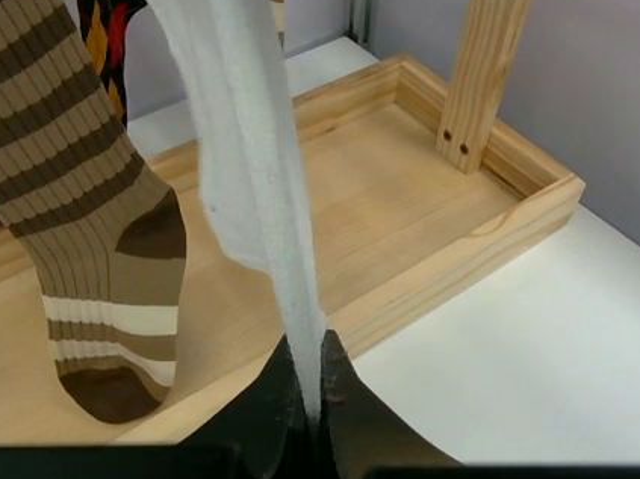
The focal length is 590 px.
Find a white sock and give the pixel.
(247, 135)
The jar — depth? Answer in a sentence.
There isn't a jar in this view.
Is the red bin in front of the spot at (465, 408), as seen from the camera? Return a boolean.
I can't tell, because I don't see any red bin.
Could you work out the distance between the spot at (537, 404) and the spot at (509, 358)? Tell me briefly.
approx 3.9 cm
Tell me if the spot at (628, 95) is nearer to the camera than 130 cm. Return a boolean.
True
